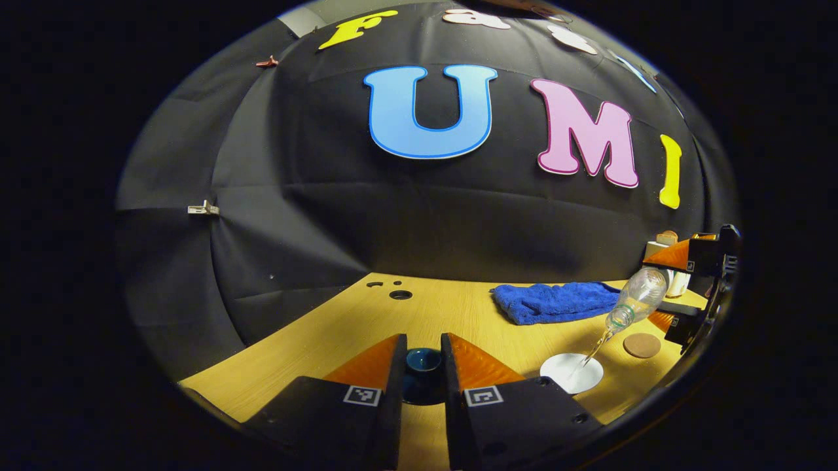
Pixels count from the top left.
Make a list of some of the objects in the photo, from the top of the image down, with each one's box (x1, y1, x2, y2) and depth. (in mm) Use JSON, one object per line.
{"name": "blue letter U", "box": [364, 65, 498, 159], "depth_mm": 408}
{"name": "blue towel", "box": [490, 283, 620, 325], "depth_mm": 345}

